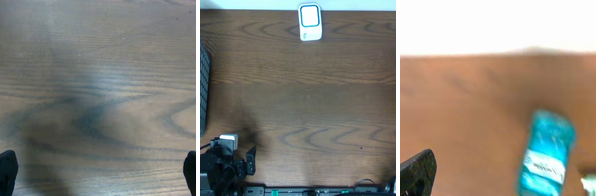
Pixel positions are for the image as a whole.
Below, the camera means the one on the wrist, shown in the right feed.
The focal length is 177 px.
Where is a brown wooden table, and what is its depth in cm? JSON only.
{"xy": [430, 98], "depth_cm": 32.6}
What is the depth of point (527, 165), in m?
0.276
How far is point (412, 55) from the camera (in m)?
0.357
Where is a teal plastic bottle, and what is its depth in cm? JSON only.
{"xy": [547, 152], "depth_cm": 28.8}
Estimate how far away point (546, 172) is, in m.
0.274
